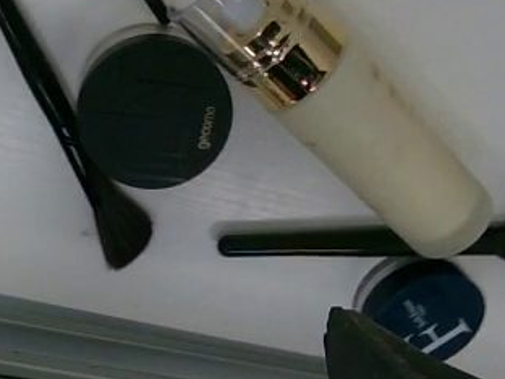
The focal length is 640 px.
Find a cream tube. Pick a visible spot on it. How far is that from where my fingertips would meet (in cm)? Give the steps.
Where the fingertips would meet: at (150, 316), depth ≈ 14.9 cm
Cream tube: at (238, 4), depth ≈ 22.8 cm
Forward = object depth − fingertip depth = 22.8 − 14.9 = 7.9 cm
Right of the fingertips ≈ 2.8 cm
Down from the fingertips ≈ -10.3 cm
Straight-line distance = √(forward² + right² + down²) = √(7.9² + 2.8² + (-10.3)²) = 13.3 cm
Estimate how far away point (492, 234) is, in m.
0.326
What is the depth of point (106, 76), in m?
0.238
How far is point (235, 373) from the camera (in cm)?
37.9
